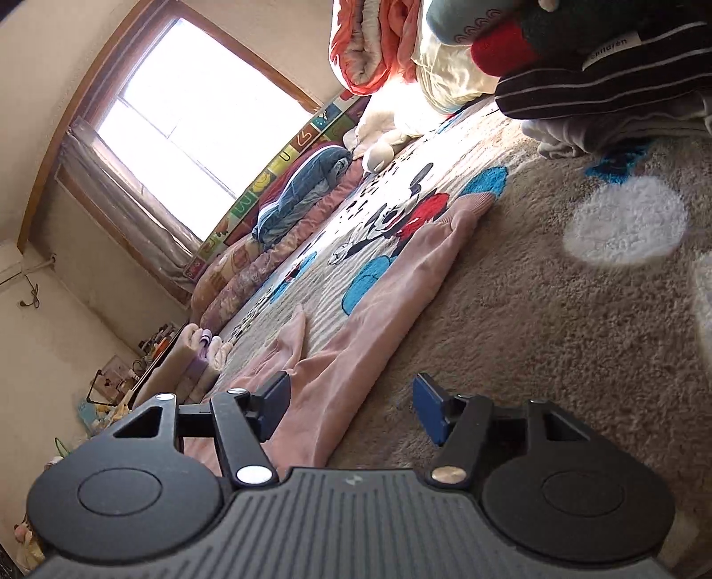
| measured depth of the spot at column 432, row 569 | 3 cm. |
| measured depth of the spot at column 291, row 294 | 63 cm. |
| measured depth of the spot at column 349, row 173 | 128 cm. |
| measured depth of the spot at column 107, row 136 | 158 cm. |
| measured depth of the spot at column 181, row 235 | 182 cm. |
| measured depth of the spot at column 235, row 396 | 9 cm. |
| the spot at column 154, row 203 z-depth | 172 cm. |
